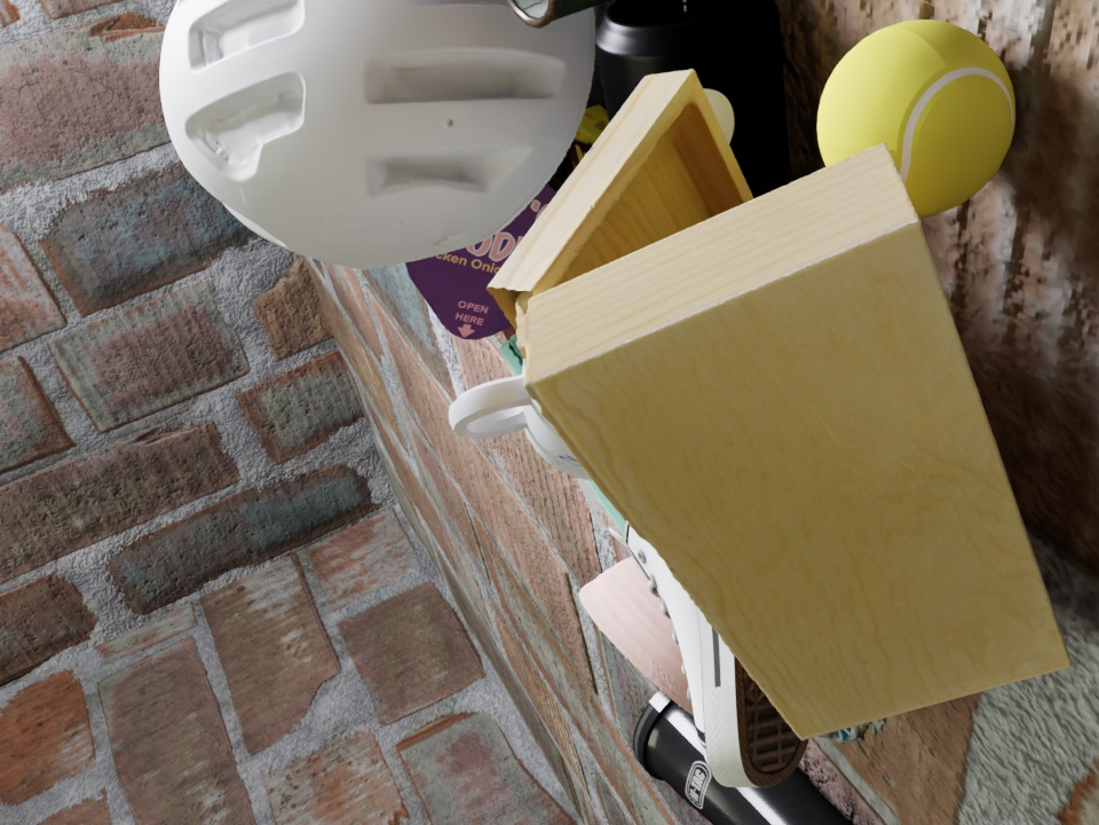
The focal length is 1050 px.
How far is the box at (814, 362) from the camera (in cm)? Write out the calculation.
Edges: (650, 75), (870, 721)
Real size ≈ 27.3 cm
Size in the image = sqrt((870 - 650)^2 + (721 - 75)^2) = 682 px
Distance = focal length * real size / size in the image = 1050 * 27.3 / 682 = 42.0 cm
